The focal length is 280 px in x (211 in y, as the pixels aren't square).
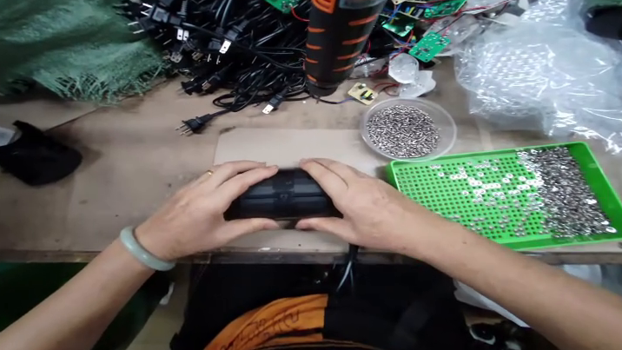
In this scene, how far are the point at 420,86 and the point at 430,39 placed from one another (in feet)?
0.259

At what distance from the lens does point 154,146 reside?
39.3 centimetres

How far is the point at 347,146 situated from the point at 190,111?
250 millimetres

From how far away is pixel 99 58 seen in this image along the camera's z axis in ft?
1.040

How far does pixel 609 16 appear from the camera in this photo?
35.4 centimetres

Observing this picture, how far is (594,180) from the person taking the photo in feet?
1.206

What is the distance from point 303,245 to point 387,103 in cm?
27.0

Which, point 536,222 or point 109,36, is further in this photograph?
point 536,222

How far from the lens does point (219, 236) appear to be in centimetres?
29.6

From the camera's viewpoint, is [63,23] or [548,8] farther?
[548,8]

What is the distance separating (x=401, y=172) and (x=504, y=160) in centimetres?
13.9

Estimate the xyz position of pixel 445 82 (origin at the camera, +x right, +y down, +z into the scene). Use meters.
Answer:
(0.200, -0.185, 0.398)

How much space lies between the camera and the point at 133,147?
393 mm

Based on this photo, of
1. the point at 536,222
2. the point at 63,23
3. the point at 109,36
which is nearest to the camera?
the point at 63,23

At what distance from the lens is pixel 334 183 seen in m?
0.289

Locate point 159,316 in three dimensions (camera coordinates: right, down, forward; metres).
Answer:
(-0.432, 0.523, 0.854)

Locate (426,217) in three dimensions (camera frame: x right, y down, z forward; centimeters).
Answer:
(11.3, 5.2, 29.0)

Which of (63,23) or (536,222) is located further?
(536,222)

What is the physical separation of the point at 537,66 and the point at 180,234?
0.455 meters

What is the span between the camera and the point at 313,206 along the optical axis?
304 millimetres

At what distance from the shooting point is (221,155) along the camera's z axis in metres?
0.388

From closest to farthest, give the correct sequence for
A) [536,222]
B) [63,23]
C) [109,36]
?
[63,23] < [109,36] < [536,222]

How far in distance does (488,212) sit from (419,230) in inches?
6.05
